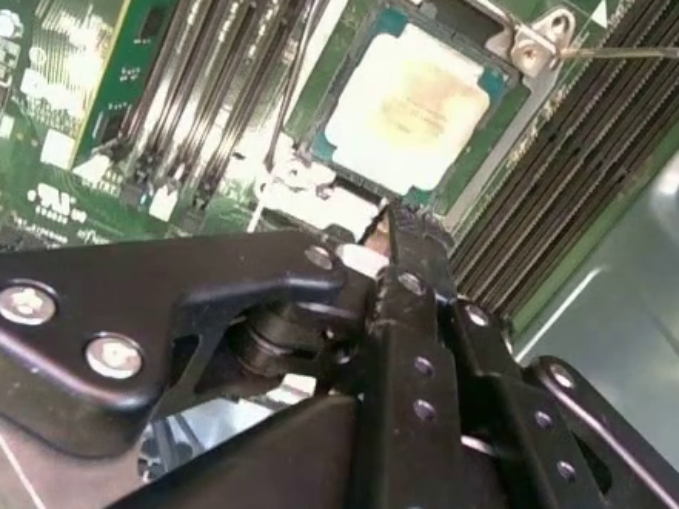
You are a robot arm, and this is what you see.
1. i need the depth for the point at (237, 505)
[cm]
6.2
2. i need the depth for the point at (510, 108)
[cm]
20.4
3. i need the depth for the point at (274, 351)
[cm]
10.9
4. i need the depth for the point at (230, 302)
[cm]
9.5
